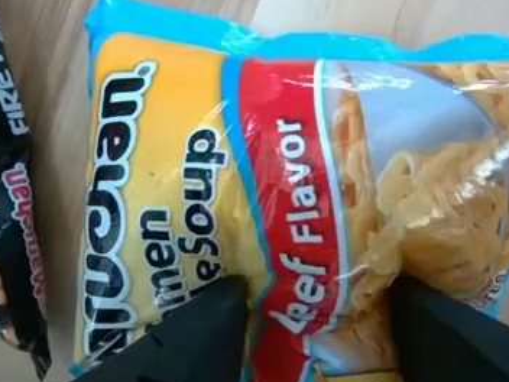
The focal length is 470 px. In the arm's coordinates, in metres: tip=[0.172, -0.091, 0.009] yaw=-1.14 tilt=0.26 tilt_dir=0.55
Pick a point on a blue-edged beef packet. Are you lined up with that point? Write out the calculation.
Blue-edged beef packet: at (340, 168)
Going straight down, the gripper lands at: (314, 297)
Error right in the image ≈ 0.004 m
Error up in the image ≈ 0.029 m
Image right, in the arm's axes = (cos(yaw), sin(yaw)) = (cos(-1.14), sin(-1.14)) = (0.418, -0.909)
Image up, in the arm's axes = (-sin(yaw), cos(yaw)) = (0.909, 0.418)
Move = error right × image right + error up × image up = 0.004 × (0.418, -0.909) + 0.029 × (0.909, 0.418) = (0.028, 0.008) m
Target = tip + move = (0.172, -0.091) + (0.028, 0.008) = (0.200, -0.083) m
Distance to move = √(0.028² + 0.008²) = 0.029 m
Lined up (within 0.02 m)? 0.029 ≥ 0.02, so no
